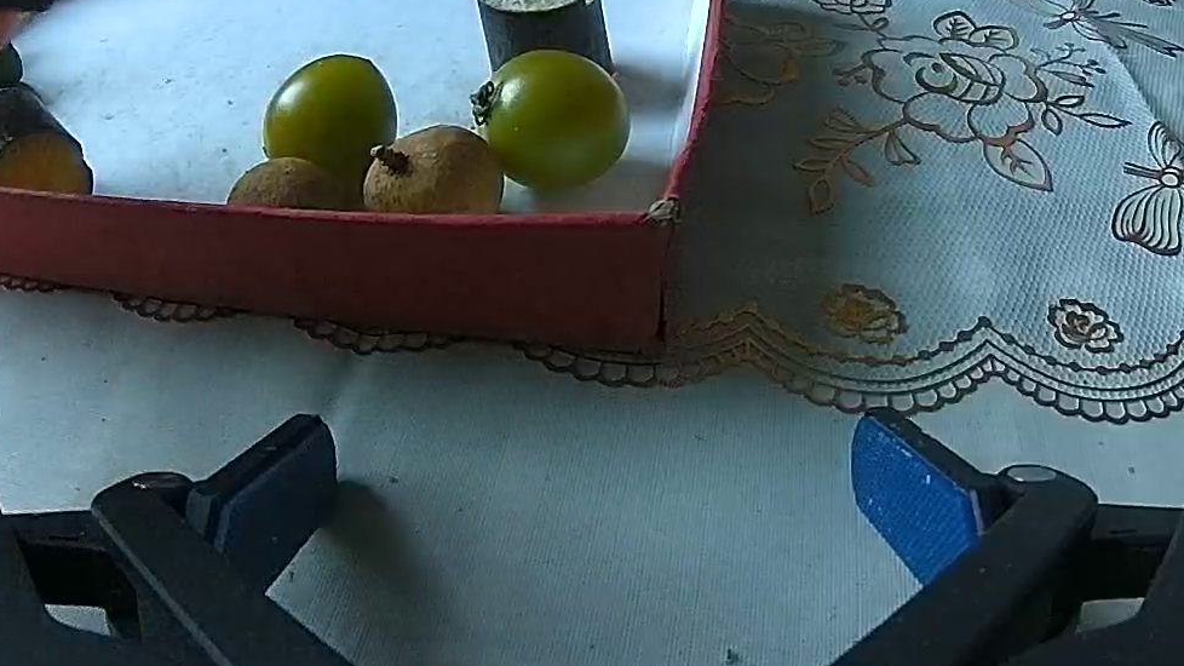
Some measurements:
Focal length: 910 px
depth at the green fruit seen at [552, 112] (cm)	20.0
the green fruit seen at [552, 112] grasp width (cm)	3.2
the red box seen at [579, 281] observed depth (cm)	16.7
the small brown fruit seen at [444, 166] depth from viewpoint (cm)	18.9
